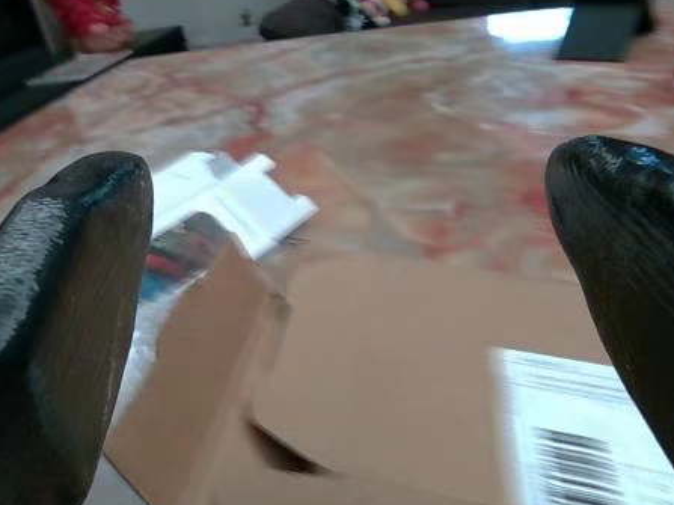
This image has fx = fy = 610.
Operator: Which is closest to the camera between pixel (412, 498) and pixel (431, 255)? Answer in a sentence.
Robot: Of pixel (412, 498) and pixel (431, 255), nearest the camera position is pixel (412, 498).
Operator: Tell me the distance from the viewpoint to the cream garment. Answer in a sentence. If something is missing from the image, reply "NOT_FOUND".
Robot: NOT_FOUND
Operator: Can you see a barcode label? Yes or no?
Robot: Yes
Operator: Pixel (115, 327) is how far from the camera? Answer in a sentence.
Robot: The depth at pixel (115, 327) is 79 millimeters.
